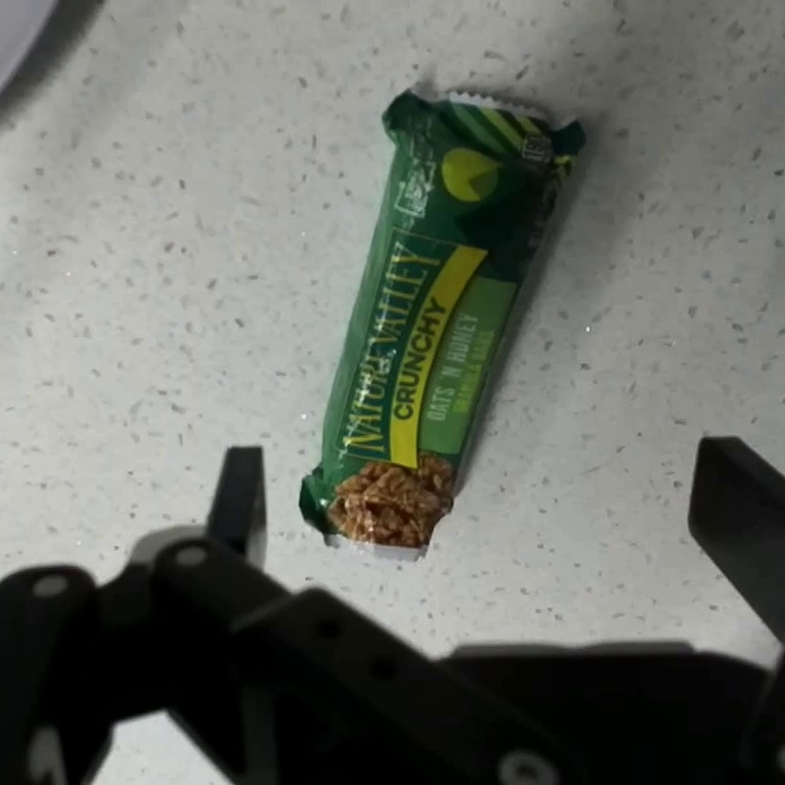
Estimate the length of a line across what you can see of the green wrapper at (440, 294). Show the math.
Actual size ≈ 13.0 cm
Edge pixels: (377, 544), (490, 102)
Size in the image = √((490 − 377)² + (544 − 102)²) = 456 px
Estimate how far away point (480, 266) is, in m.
0.201
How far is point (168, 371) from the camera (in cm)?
23.8
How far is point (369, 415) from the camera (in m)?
0.220
